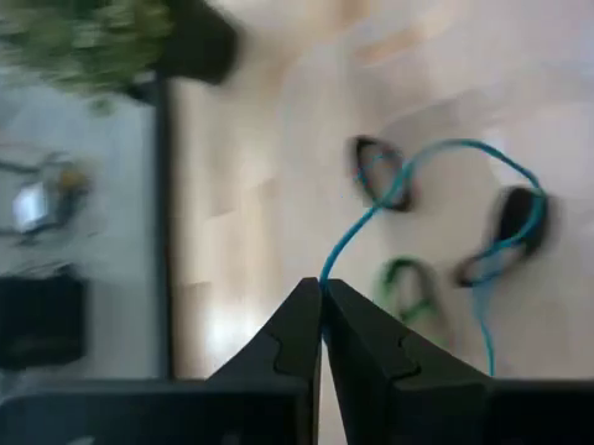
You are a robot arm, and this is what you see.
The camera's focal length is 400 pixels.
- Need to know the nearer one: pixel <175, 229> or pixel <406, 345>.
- pixel <406, 345>
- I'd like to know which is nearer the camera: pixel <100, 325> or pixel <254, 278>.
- pixel <254, 278>
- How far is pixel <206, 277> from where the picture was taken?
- 0.364 m
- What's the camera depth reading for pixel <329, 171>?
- 0.288 m
